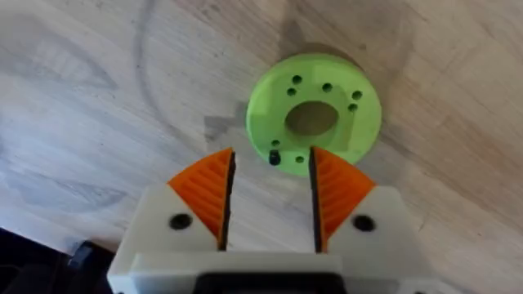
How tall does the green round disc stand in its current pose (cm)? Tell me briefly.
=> I'd say 4.1 centimetres.
